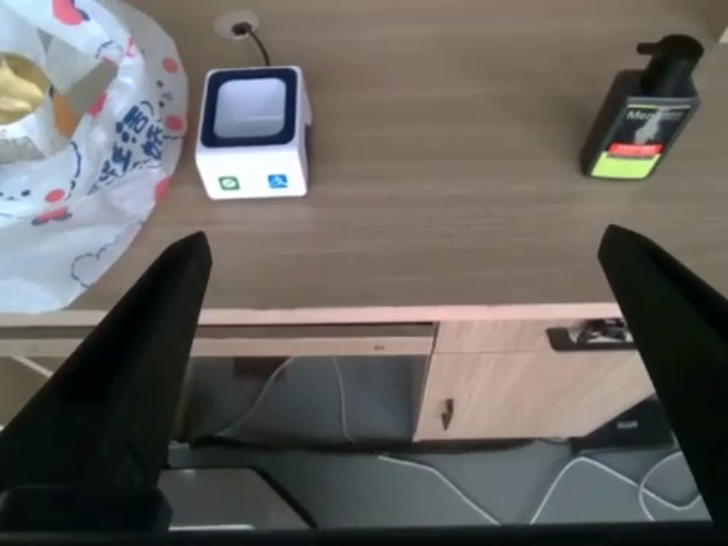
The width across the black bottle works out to 3 inches.
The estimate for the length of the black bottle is 5 inches.
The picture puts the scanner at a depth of 17 inches.
